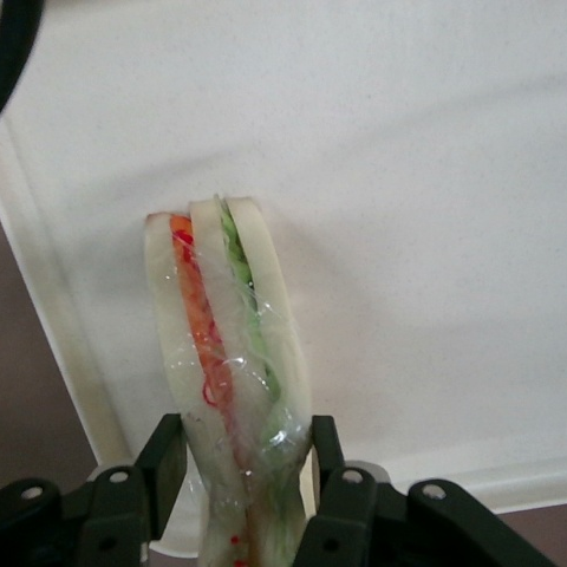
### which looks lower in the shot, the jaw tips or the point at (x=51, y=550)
The point at (x=51, y=550).

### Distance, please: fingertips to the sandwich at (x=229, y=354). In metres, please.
0.033 metres.

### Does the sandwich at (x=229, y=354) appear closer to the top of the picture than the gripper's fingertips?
Yes.

